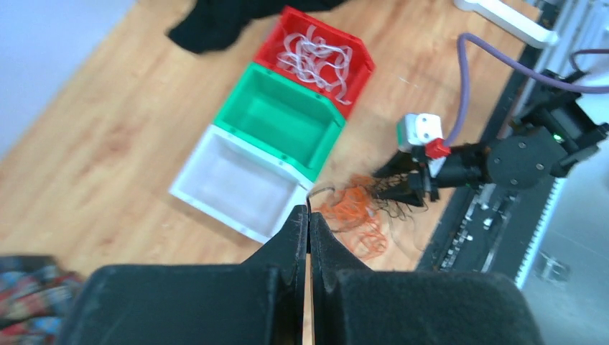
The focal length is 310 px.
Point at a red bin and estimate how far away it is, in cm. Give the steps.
Location: (294, 23)
Edge pixels: (273, 30), (364, 85)
Span in the image = √((364 - 273)² + (85 - 30)²) = 106 px
Actual span ≈ 17.9 cm
Distance from the camera = focal length · actual span / span in the image = 310 · 17.9 / 106 = 52.3 cm
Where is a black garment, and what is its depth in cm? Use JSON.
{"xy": [210, 28], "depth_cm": 55.2}
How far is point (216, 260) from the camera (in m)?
0.509
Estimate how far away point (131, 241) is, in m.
0.510
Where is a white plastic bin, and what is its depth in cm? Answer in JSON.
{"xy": [233, 182], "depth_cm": 53.3}
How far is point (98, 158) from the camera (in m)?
0.537
